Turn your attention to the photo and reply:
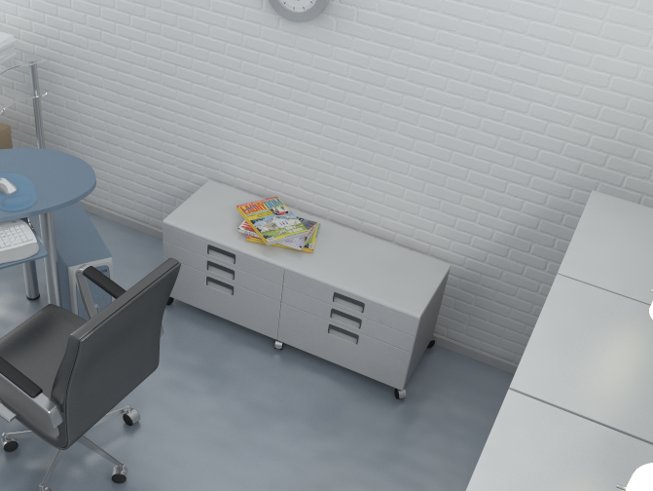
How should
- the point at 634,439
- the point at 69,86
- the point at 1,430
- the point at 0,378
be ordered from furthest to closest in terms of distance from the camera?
1. the point at 69,86
2. the point at 1,430
3. the point at 0,378
4. the point at 634,439

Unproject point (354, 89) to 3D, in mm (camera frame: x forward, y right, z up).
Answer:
(3641, 116, 651)

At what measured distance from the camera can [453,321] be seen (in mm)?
4039

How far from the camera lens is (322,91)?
371cm

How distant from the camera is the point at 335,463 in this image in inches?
136

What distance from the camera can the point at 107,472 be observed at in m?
3.28

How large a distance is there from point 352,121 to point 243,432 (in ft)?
4.56

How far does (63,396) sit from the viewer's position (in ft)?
8.92

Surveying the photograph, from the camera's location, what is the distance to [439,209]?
3.76 metres

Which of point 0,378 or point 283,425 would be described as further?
point 283,425

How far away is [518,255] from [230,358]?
1.34 metres

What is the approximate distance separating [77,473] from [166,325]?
92cm

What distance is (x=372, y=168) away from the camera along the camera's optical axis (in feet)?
12.5

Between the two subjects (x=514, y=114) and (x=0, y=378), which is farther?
(x=514, y=114)

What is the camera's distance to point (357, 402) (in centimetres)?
374

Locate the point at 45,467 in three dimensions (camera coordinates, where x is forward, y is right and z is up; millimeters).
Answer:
(3269, -1089, -858)

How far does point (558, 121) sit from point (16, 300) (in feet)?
8.37

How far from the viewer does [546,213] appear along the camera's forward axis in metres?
3.56

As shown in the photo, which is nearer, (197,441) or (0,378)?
(0,378)

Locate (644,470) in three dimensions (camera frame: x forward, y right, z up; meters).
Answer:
(1.29, 0.47, -0.33)

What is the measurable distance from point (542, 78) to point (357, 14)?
764 millimetres

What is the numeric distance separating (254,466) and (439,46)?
180 centimetres

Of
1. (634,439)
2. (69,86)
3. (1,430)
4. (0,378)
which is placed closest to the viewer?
(634,439)
